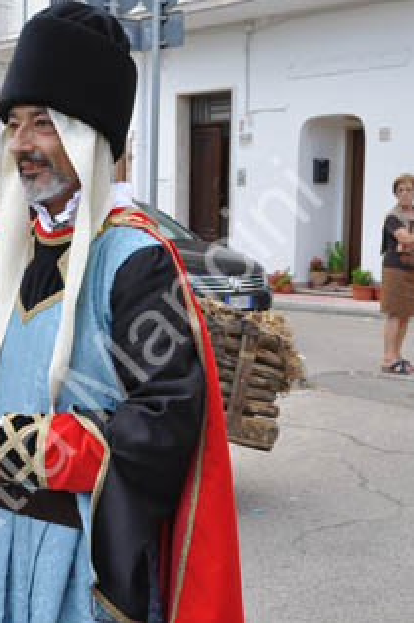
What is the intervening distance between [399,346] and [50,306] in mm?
9119

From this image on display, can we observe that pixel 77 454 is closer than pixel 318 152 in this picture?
Yes

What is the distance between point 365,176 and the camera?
18.7 m

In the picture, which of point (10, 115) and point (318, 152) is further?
point (318, 152)

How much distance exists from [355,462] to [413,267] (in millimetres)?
3792

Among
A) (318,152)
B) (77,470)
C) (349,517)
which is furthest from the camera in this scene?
(318,152)

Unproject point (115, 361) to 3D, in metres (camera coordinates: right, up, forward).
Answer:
(-0.18, -0.10, 2.35)

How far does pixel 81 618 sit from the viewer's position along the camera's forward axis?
2.28 m

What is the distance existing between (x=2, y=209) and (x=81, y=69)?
0.36m

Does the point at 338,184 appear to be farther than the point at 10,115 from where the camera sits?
Yes

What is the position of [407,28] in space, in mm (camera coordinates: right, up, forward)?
(2900, 4113, 18128)

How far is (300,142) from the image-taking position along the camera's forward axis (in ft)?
65.0

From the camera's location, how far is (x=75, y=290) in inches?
90.9

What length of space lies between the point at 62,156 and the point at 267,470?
17.1 feet

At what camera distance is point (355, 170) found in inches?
811

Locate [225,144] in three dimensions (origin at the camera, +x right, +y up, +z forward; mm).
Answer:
(318, 2992, 21913)

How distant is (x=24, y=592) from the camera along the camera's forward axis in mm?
2349

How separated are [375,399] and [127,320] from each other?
777 centimetres

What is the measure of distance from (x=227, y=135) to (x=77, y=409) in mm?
19777

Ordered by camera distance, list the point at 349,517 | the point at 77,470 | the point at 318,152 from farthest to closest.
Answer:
1. the point at 318,152
2. the point at 349,517
3. the point at 77,470

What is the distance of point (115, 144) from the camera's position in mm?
2448

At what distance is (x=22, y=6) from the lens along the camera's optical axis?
2453 centimetres

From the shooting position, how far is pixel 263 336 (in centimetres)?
590
